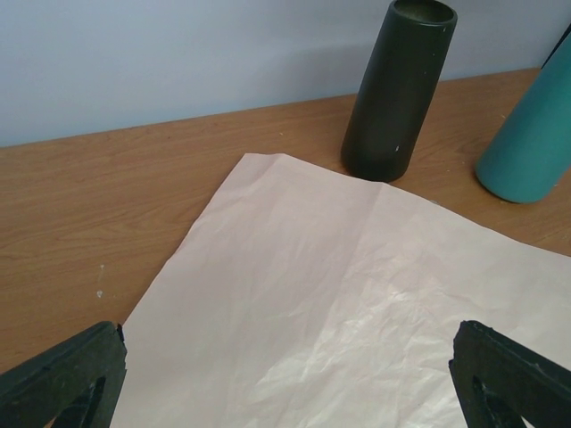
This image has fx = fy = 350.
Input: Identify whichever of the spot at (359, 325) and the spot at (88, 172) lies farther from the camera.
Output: spot at (88, 172)
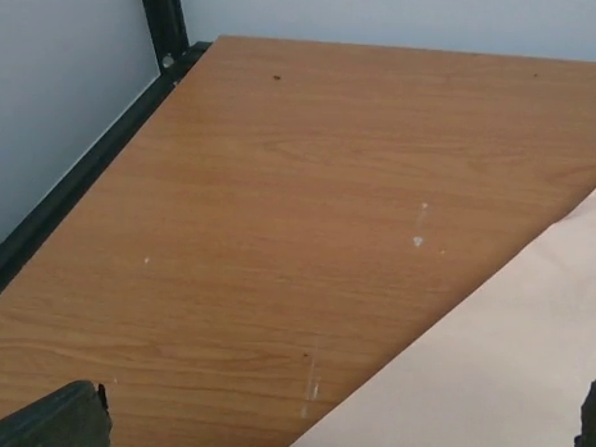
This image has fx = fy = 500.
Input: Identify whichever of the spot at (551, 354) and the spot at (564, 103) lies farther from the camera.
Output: spot at (564, 103)
